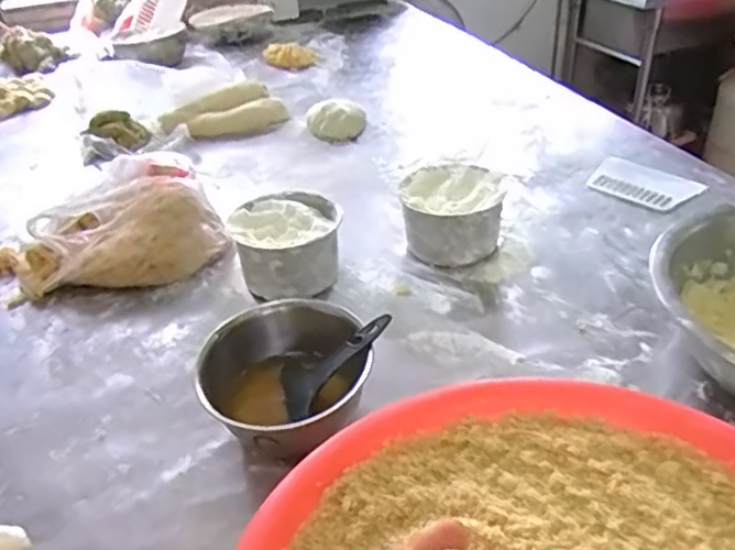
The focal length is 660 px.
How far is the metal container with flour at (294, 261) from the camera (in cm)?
90.6
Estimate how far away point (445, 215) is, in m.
0.895
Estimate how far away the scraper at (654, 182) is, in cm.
106.2
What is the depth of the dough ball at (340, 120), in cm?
128.2
